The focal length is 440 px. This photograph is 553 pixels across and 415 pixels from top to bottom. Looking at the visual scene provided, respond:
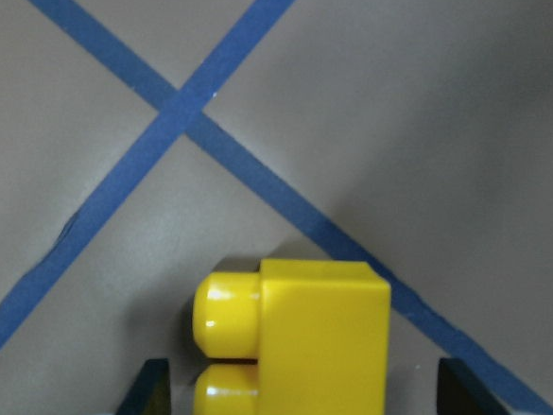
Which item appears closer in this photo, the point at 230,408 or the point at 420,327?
the point at 230,408

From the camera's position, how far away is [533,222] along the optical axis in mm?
164

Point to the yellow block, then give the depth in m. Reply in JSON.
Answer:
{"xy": [308, 348], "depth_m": 0.130}

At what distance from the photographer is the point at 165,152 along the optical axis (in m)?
0.16

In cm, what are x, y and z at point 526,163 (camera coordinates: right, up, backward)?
(9.2, 1.6, -16.2)

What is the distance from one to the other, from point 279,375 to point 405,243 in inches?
2.66

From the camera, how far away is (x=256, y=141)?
0.517 ft

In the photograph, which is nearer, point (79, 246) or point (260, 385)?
point (260, 385)

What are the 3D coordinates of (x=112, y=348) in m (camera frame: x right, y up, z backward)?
(-0.060, -0.052, -0.160)

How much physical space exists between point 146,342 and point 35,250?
5.2 cm

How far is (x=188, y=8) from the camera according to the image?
153 millimetres

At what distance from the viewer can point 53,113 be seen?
0.15m

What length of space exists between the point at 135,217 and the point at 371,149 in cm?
8.9

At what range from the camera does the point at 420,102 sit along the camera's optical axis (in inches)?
6.26

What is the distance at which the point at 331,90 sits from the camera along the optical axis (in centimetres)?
15.7

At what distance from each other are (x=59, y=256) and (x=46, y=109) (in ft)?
0.17

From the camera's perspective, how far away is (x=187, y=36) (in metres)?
0.15

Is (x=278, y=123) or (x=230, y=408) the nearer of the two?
(x=230, y=408)
